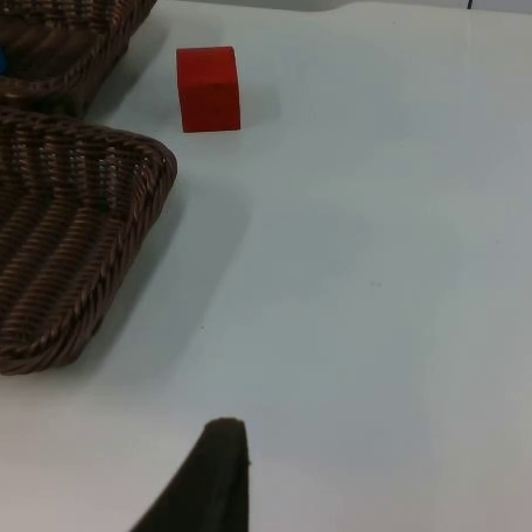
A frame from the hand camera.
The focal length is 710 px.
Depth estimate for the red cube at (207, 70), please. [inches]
22.4 inches.
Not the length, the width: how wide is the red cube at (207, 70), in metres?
0.047 metres.
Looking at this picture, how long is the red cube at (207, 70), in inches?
2.6 inches.
